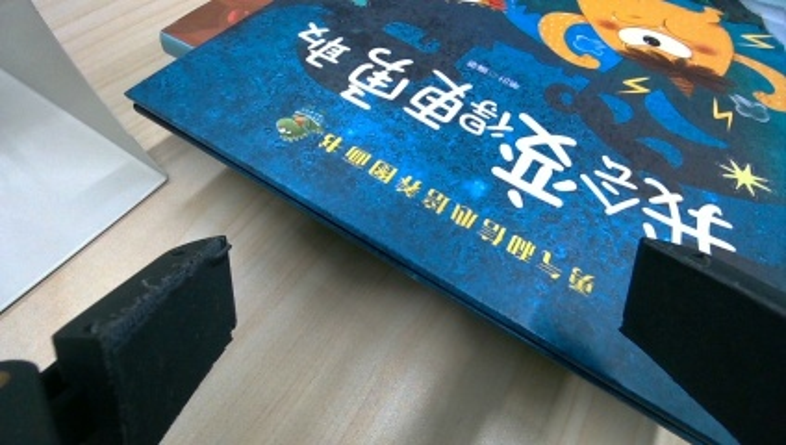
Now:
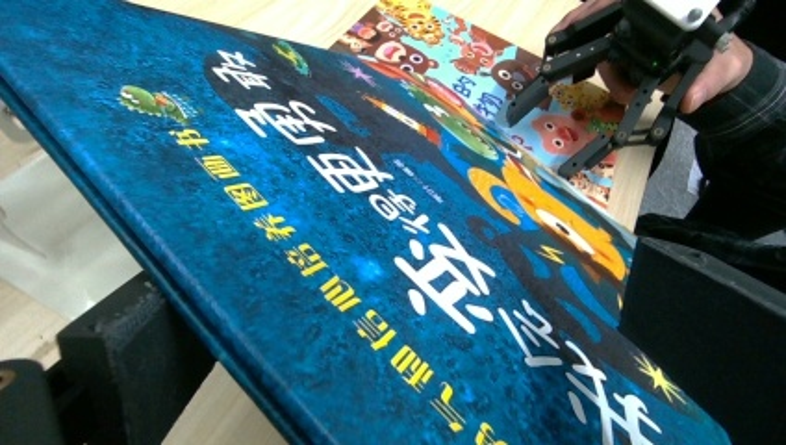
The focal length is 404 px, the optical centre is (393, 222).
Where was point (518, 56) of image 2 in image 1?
out of view
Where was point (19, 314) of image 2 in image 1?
out of view
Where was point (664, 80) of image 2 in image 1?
out of view
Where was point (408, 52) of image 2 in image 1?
out of view
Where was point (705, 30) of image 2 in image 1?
out of view
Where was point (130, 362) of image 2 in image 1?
on the gripper
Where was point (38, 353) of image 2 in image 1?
out of view
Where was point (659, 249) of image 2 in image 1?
moved
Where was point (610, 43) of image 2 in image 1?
out of view
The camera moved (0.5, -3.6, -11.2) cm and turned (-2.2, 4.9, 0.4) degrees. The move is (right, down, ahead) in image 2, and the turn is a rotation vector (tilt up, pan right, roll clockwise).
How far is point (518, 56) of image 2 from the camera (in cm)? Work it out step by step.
In image 1: out of view, so can't triangulate
Depth: about 38.3 cm
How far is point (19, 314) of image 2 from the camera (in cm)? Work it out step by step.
In image 1: out of view, so can't triangulate
Depth: about 21.9 cm
